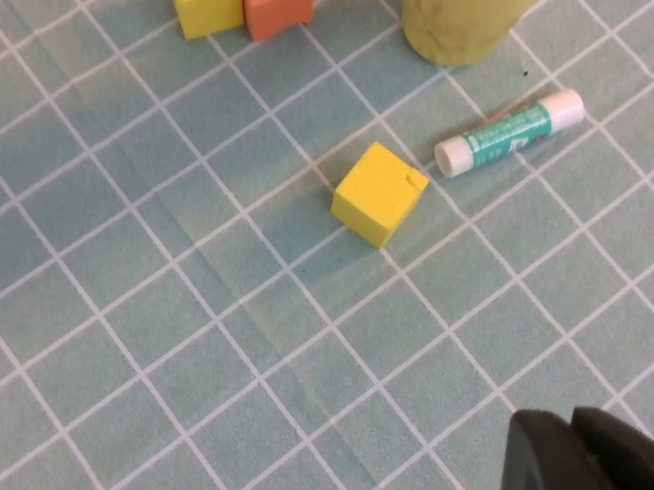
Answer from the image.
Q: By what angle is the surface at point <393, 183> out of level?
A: 1 degree.
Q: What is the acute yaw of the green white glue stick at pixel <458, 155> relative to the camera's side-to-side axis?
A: 25 degrees.
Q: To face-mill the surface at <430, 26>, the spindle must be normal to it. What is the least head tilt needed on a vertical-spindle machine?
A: 83 degrees.
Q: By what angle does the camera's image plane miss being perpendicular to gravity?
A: 17 degrees.
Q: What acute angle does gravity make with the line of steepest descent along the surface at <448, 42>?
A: 7 degrees.
